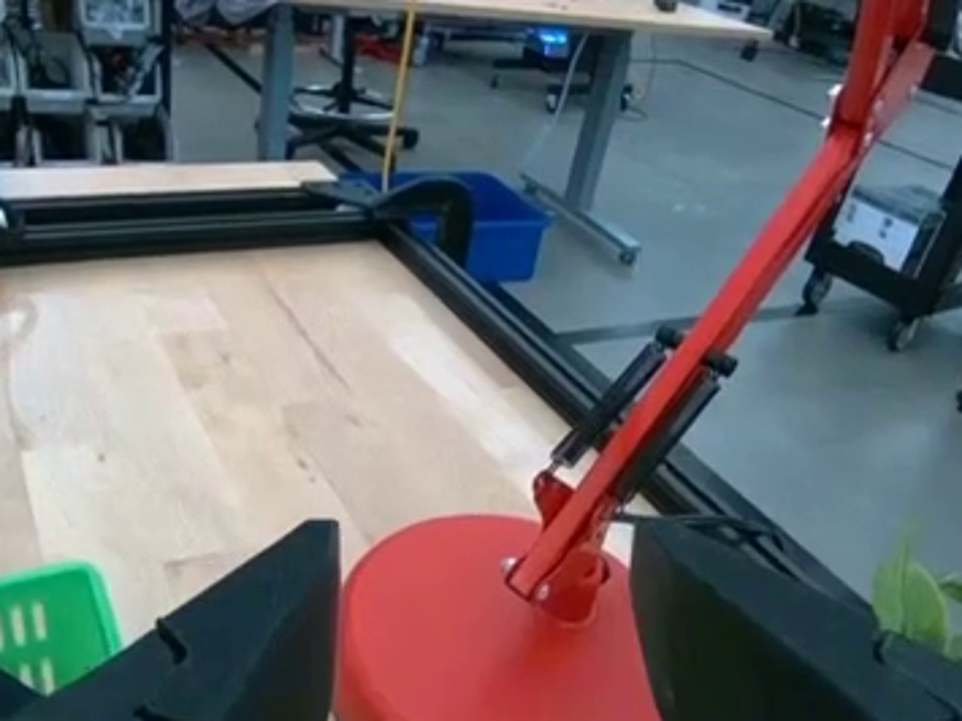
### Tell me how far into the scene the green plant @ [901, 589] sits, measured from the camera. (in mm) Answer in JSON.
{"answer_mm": 199}

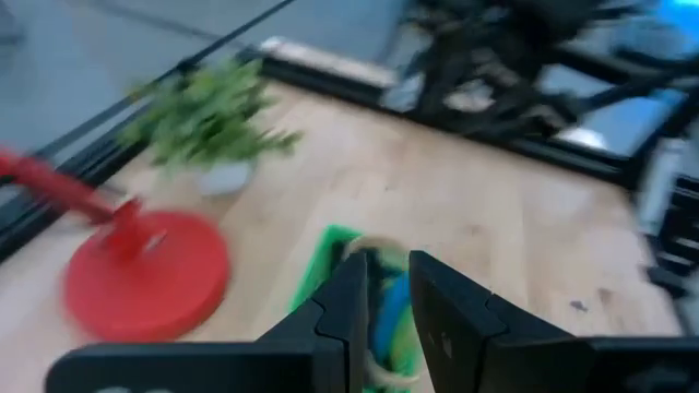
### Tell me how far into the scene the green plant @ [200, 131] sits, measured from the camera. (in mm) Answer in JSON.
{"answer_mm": 346}

